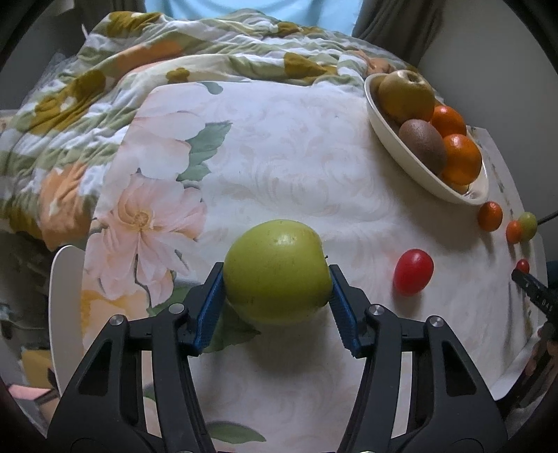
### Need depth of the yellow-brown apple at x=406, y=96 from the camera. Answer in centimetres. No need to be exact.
17 centimetres

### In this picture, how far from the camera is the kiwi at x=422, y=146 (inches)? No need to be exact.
6 inches

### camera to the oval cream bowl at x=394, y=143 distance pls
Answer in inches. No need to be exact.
6 inches

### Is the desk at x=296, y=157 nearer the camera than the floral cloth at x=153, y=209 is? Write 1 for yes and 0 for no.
0

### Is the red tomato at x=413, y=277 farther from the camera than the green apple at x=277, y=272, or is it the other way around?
the red tomato

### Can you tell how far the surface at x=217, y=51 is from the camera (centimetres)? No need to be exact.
55 centimetres

